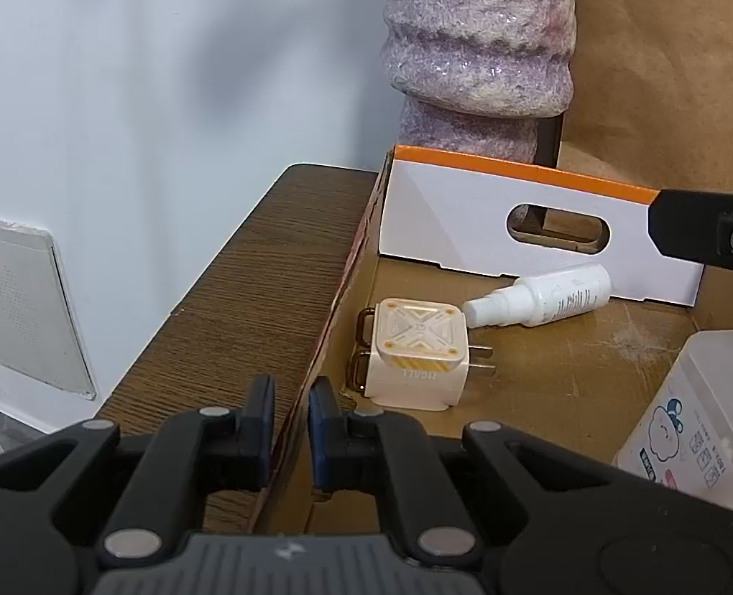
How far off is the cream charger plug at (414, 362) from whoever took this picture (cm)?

approximately 22.7 centimetres

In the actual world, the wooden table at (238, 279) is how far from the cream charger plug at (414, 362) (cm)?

approximately 13.5 centimetres

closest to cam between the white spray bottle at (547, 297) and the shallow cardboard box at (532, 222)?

the white spray bottle

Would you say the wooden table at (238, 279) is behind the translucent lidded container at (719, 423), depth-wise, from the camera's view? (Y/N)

Y

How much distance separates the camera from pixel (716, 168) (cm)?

approximately 33.9 centimetres

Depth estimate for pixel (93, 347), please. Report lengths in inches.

approximately 29.0 inches

